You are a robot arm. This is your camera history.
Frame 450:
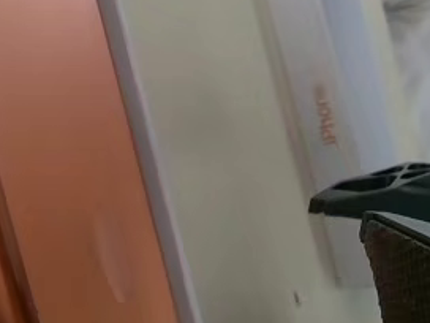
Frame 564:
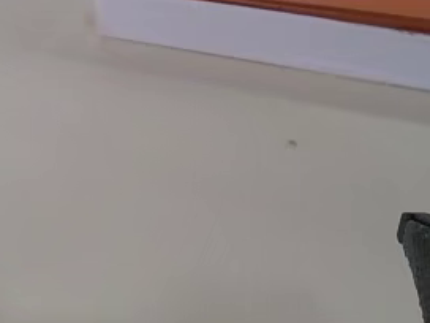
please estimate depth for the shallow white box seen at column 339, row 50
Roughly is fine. 9 inches
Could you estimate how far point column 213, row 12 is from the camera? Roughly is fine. 9 inches
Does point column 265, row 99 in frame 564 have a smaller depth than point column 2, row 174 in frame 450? no
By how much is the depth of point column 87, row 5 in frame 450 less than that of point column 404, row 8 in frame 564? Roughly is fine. 4 inches
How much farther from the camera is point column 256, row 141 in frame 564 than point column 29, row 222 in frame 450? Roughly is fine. 5 inches
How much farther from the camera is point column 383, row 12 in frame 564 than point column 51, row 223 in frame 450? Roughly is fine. 6 inches
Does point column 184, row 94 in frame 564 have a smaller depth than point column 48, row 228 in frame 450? no
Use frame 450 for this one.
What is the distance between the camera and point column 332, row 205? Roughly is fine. 7 inches
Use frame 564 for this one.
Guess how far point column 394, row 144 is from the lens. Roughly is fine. 8 inches
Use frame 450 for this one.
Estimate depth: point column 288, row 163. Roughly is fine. 12 inches
